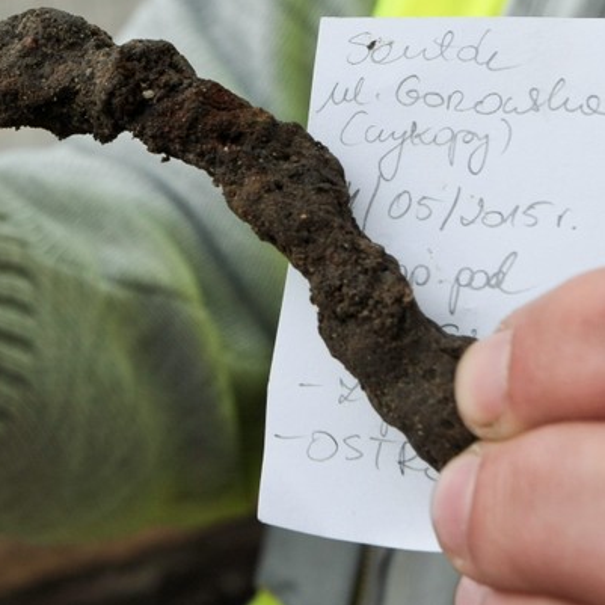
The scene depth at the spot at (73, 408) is 15.8 inches.
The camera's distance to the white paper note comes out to 11.3 inches.
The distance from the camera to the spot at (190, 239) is 17.0 inches.
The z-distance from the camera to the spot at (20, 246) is 15.4 inches.
